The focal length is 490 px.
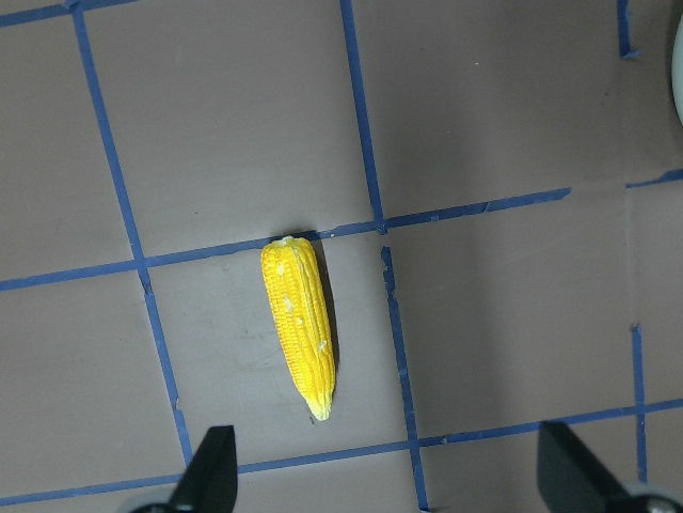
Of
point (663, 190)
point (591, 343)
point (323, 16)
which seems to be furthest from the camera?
point (591, 343)

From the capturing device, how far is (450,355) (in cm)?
50.8

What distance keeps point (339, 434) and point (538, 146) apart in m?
0.35

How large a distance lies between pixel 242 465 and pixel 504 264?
347 millimetres

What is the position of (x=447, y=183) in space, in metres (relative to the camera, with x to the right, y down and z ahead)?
(0.098, -0.072, 0.472)

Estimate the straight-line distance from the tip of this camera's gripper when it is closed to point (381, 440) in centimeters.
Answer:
39.4

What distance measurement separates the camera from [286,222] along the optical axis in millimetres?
481

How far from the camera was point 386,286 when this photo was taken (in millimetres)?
494

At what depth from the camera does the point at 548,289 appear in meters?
0.49

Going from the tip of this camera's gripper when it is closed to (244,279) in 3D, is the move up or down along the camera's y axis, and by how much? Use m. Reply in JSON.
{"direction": "up", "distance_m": 0.037}

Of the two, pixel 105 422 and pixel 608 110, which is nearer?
pixel 608 110

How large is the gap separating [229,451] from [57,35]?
45.7 cm

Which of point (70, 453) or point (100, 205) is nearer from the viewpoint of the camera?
point (100, 205)

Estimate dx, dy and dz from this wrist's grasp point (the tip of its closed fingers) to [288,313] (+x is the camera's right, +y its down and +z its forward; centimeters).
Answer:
(-6.4, -0.7, 29.4)

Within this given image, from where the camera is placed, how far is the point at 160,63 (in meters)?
0.45

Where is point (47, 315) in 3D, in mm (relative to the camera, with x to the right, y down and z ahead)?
(-300, 58, 498)

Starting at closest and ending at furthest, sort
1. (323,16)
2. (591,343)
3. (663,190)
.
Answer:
(323,16) → (663,190) → (591,343)

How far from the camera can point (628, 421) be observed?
522 mm

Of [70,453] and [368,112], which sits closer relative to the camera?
[368,112]

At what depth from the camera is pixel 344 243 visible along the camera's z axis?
1.593 feet

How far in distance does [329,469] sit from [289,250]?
0.25 m

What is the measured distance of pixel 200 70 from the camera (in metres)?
0.45

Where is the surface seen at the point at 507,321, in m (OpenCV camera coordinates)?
(0.164, 0.063, 0.500)

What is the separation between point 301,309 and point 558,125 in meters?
0.29

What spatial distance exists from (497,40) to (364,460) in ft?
1.44

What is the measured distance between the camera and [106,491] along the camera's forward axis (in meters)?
0.54

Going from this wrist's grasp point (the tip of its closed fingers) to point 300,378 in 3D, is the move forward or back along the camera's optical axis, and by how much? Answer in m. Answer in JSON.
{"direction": "forward", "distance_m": 0.315}
